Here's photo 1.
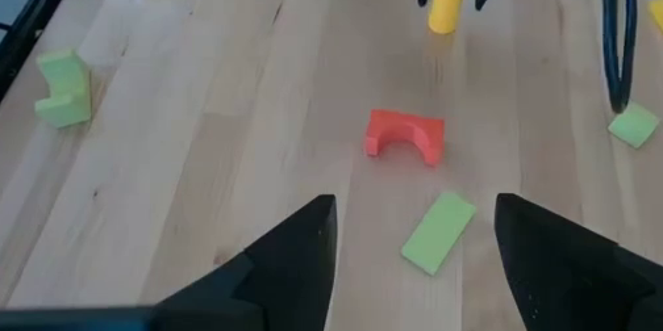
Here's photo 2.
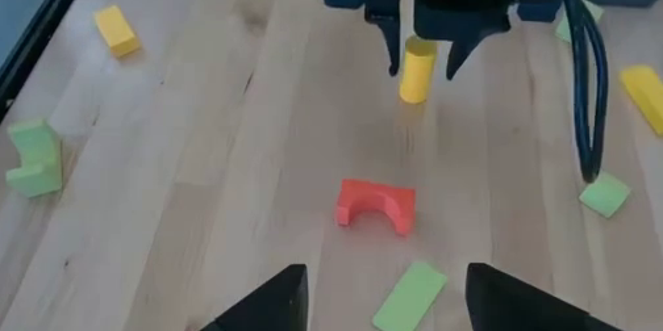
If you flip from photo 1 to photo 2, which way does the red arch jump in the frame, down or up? down
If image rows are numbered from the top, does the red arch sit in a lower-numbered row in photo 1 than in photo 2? yes
